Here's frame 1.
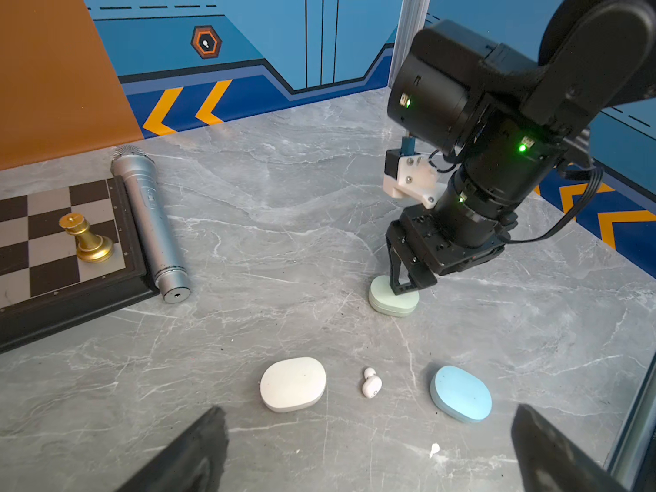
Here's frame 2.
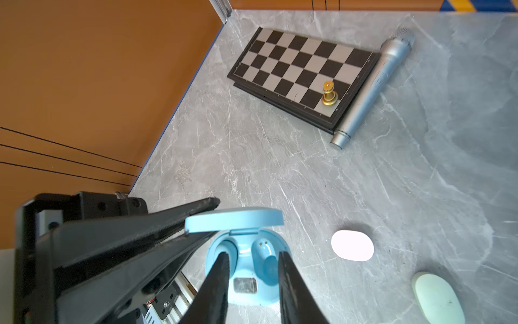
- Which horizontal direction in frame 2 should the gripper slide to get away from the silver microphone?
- left
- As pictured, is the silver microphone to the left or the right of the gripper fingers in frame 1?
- left
